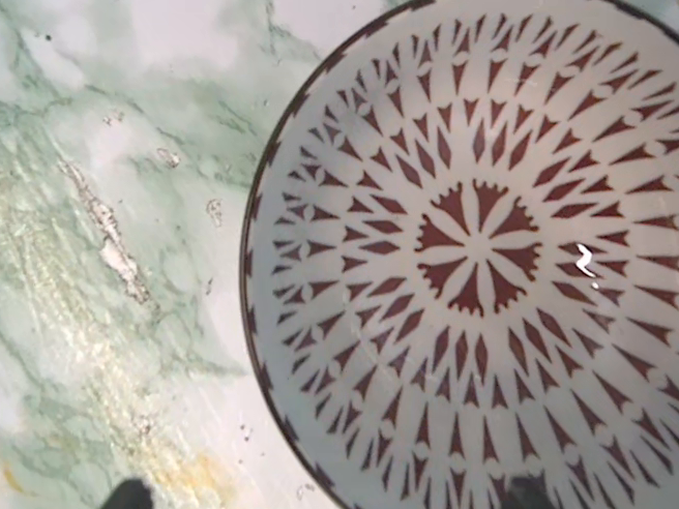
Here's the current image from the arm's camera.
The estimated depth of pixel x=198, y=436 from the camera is 21 centimeters.
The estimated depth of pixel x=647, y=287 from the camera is 18 centimeters.
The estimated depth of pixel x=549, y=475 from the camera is 18 centimeters.
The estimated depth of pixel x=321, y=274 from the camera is 19 centimeters.
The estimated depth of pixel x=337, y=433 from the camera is 16 centimeters.
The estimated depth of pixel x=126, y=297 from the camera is 20 centimeters.
